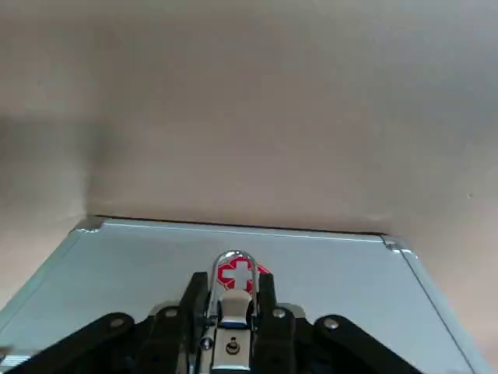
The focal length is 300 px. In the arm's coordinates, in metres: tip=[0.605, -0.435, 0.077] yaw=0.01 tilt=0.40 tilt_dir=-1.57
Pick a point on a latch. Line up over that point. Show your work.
Latch: pixel (234, 299)
Going straight down, the gripper lands at: (234, 289)
Gap right in the image ≈ 0.000 m
Gap up in the image ≈ -0.001 m
Image right, in the arm's axes = (cos(yaw), sin(yaw)) = (cos(0.01), sin(0.01)) = (1.000, 0.010)
Image up, in the arm's axes = (-sin(yaw), cos(yaw)) = (-0.010, 1.000)
Move = gap right · image right + gap up · image up = 0.000 · (1.000, 0.010) + (-0.001) · (-0.010, 1.000) = (0.000, -0.001) m
Target = tip + move = (0.605, -0.435) + (0.000, -0.001) = (0.605, -0.436) m
Distance to move = √(0.000² + (-0.001)²) = 0.001 m
Lined up before the move (within 0.02 m)? 0.001 < 0.02, so yes
